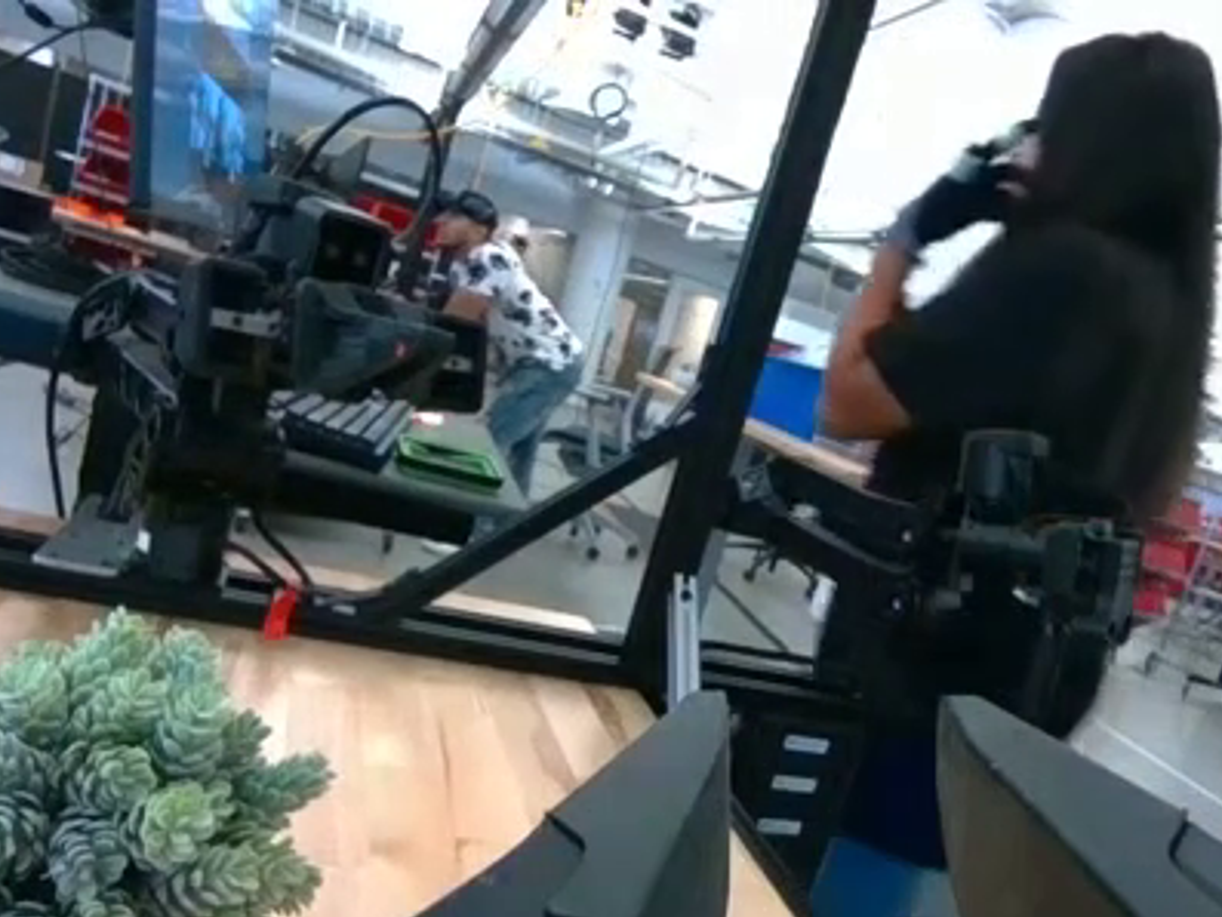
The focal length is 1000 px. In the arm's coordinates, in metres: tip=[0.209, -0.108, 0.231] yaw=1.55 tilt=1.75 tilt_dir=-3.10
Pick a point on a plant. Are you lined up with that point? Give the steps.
Plant: pixel (32, 767)
Spot straight below the gripper: below the picture
Error right in the picture ≈ -0.176 m
Error up in the picture ≈ 0.156 m
Picture right, in the arm's axes = (cos(yaw), sin(yaw)) = (cos(1.55), sin(1.55)) = (0.021, 1.000)
Picture up, in the arm's axes = (-sin(yaw), cos(yaw)) = (-1.000, 0.021)
Move = error right × picture right + error up × picture up = -0.176 × (0.021, 1.000) + 0.156 × (-1.000, 0.021) = (-0.160, -0.173) m
New position = tip + move = (0.209, -0.108) + (-0.160, -0.173) = (0.049, -0.281) m
Distance to move = √((-0.160)² + (-0.173)²) = 0.236 m
Lined up (within 0.02 m)? 0.236 ≥ 0.02, so no
